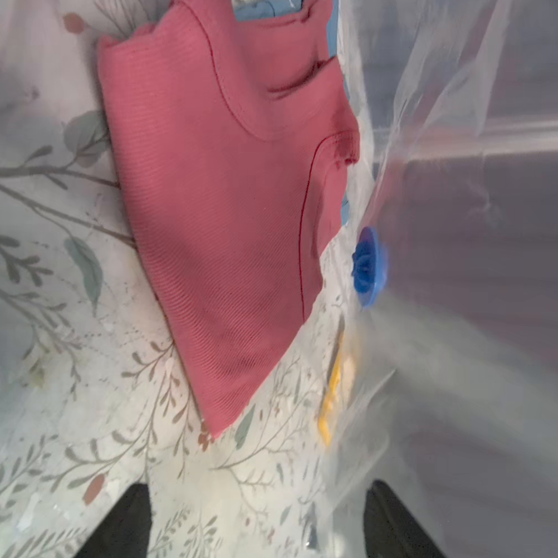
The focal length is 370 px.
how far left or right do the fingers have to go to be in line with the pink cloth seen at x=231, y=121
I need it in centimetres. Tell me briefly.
Looks like 1.1 cm to the left.
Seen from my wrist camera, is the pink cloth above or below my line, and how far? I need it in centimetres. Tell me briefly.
7.5 cm up in the tool frame.
